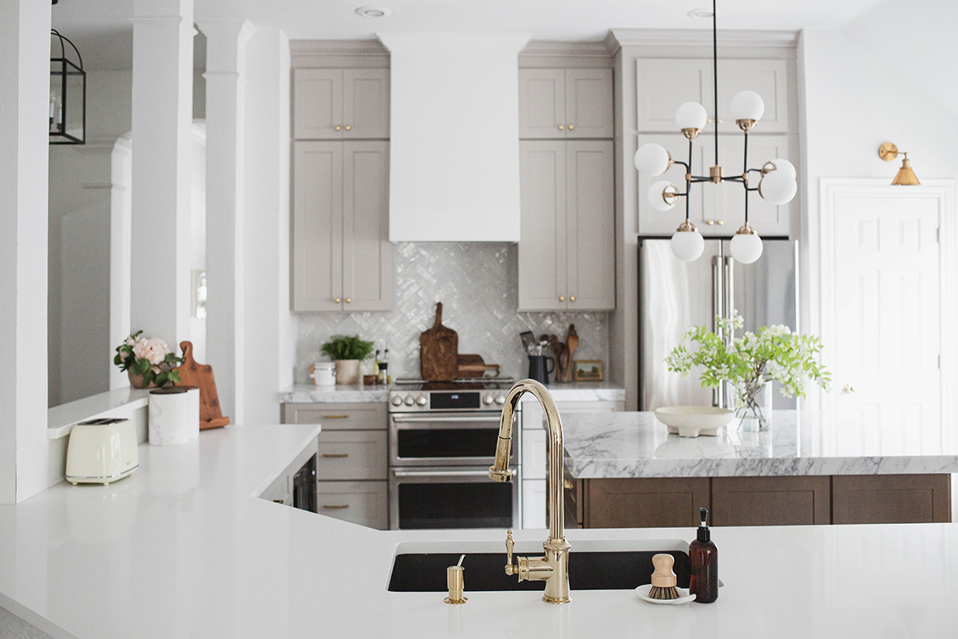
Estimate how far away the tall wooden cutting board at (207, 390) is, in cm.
289.5
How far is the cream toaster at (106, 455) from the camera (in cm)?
204.9
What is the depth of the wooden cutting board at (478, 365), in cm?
470.3
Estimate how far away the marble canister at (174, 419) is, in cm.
255.5
